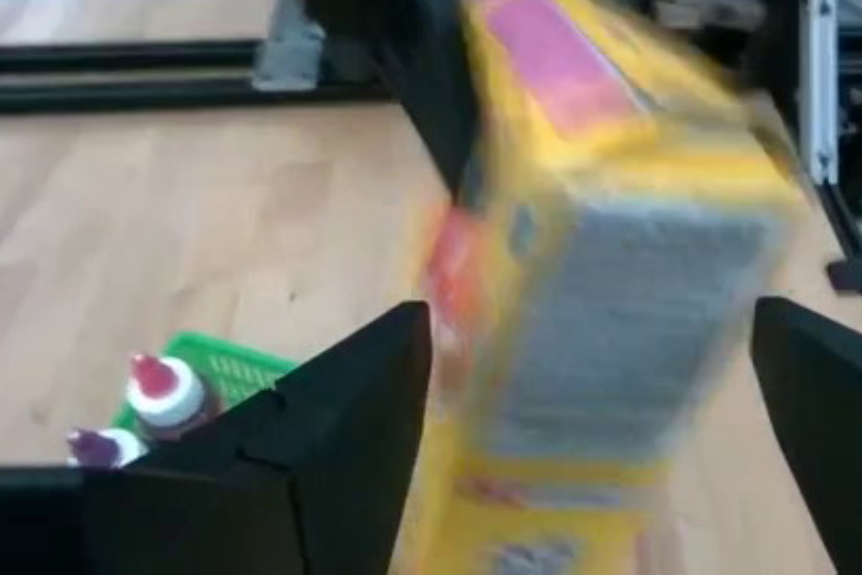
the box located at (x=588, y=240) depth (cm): 9
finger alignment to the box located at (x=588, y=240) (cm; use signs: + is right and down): [+0, -2]
